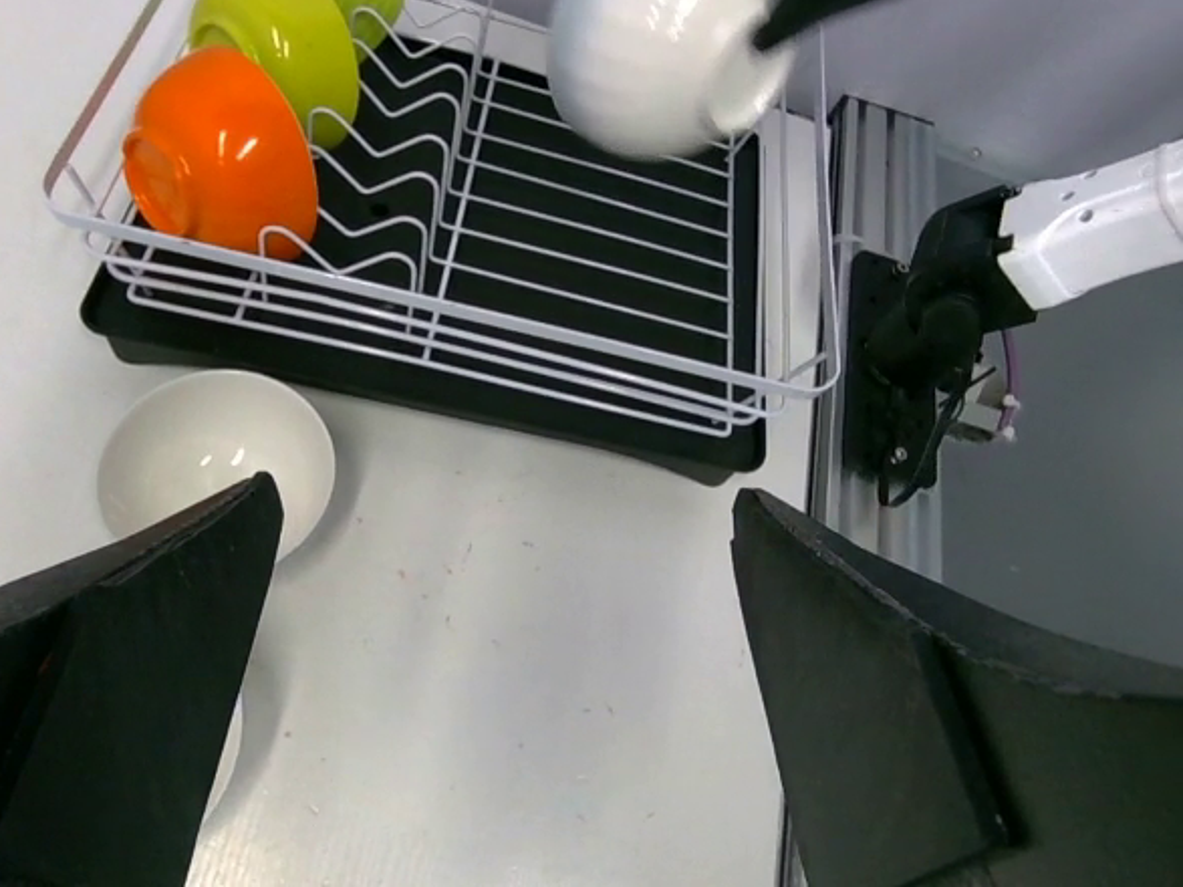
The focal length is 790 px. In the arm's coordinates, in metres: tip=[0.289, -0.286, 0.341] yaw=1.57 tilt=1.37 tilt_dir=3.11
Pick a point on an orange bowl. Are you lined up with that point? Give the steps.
Orange bowl: pixel (218, 152)
Where the gripper would land, going straight down: (415, 710)
Offset right in the picture ~ -0.124 m
Offset up in the picture ~ 0.232 m
Picture right, in the arm's axes = (cos(yaw), sin(yaw)) = (cos(1.57), sin(1.57)) = (0.001, 1.000)
Picture up, in the arm's axes = (-sin(yaw), cos(yaw)) = (-1.000, 0.001)
Move = offset right * picture right + offset up * picture up = -0.124 * (0.001, 1.000) + 0.232 * (-1.000, 0.001) = (-0.232, -0.124) m
Goal = tip + move = (0.289, -0.286) + (-0.232, -0.124) = (0.057, -0.410) m
Distance to move = sqrt((-0.232)**2 + (-0.124)**2) = 0.263 m
Lined up (within 0.02 m)? 0.263 >= 0.02, so no
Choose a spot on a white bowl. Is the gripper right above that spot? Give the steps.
White bowl: pixel (212, 428)
Where the gripper would land, going straight down: (415, 710)
Offset right in the picture ~ -0.126 m
Offset up in the picture ~ 0.137 m
Picture right, in the arm's axes = (cos(yaw), sin(yaw)) = (cos(1.57), sin(1.57)) = (0.001, 1.000)
Picture up, in the arm's axes = (-sin(yaw), cos(yaw)) = (-1.000, 0.001)
Move = offset right * picture right + offset up * picture up = -0.126 * (0.001, 1.000) + 0.137 * (-1.000, 0.001) = (-0.137, -0.126) m
Goal = tip + move = (0.289, -0.286) + (-0.137, -0.126) = (0.152, -0.412) m
Distance to move = sqrt((-0.137)**2 + (-0.126)**2) = 0.186 m
Lined up (within 0.02 m)? 0.186 >= 0.02, so no
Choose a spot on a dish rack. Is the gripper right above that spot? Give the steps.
Dish rack: pixel (494, 271)
Where the gripper would land, going straight down: (415, 710)
Offset right in the picture ~ 0.025 m
Offset up in the picture ~ 0.258 m
Picture right, in the arm's axes = (cos(yaw), sin(yaw)) = (cos(1.57), sin(1.57)) = (0.001, 1.000)
Picture up, in the arm's axes = (-sin(yaw), cos(yaw)) = (-1.000, 0.001)
Move = offset right * picture right + offset up * picture up = 0.025 * (0.001, 1.000) + 0.258 * (-1.000, 0.001) = (-0.258, 0.025) m
Goal = tip + move = (0.289, -0.286) + (-0.258, 0.025) = (0.031, -0.261) m
Distance to move = sqrt((-0.258)**2 + 0.025**2) = 0.259 m
Lined up (within 0.02 m)? 0.259 >= 0.02, so no
